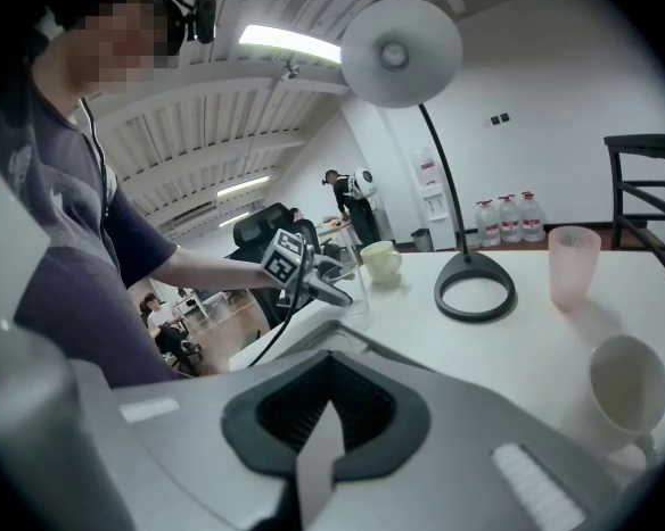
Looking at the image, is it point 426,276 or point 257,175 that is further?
point 257,175

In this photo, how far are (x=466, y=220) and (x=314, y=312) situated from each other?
2.368 meters

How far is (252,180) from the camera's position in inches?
137.41

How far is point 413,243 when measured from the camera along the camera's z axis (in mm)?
2506

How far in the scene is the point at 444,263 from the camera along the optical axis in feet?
1.260

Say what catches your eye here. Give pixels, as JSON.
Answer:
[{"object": "pink cup", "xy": [572, 266]}]

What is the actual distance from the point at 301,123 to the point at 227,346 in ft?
13.289

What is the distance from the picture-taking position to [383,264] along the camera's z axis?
0.411 m

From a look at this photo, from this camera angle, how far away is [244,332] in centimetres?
220.9

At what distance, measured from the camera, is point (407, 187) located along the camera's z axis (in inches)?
85.35

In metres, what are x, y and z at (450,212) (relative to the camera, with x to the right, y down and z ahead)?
(1.518, -0.696, 1.903)

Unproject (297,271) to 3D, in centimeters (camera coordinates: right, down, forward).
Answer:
(-6.2, 1.0, 30.3)

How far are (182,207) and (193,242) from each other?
1180 mm

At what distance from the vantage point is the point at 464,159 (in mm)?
1539

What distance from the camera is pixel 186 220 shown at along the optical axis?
357.7cm

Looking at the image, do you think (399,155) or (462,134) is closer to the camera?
(462,134)

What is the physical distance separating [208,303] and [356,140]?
5.675 meters

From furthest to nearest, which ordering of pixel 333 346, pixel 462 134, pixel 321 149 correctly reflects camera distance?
pixel 321 149 > pixel 462 134 > pixel 333 346
